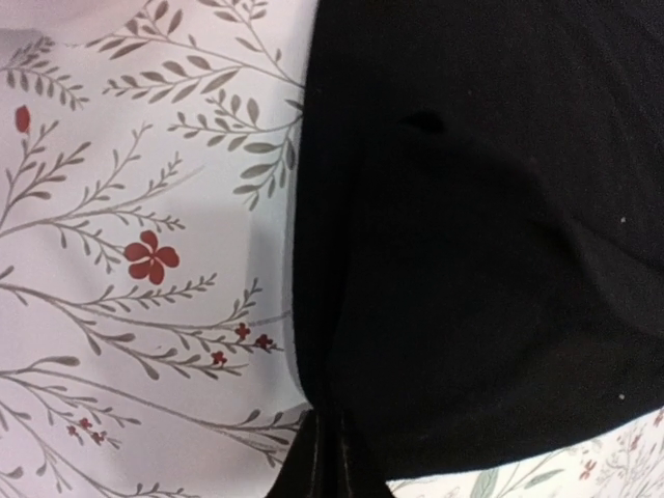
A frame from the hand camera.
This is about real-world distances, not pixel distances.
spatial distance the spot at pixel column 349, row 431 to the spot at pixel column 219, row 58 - 107 millimetres
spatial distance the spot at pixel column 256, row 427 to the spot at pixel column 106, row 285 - 58 millimetres
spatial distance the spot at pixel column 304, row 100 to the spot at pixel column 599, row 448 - 218 millimetres
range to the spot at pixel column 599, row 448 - 130 millimetres
